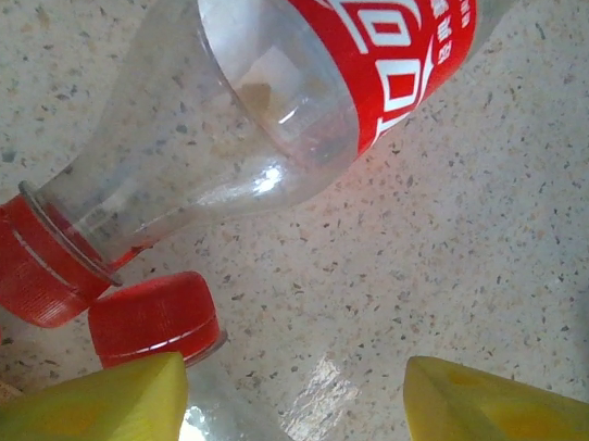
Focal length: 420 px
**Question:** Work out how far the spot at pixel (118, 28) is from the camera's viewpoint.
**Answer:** About 13.2cm.

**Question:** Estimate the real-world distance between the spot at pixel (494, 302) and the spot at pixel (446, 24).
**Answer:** Approximately 12.1cm.

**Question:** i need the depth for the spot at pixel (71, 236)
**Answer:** Looks like 9.1cm.

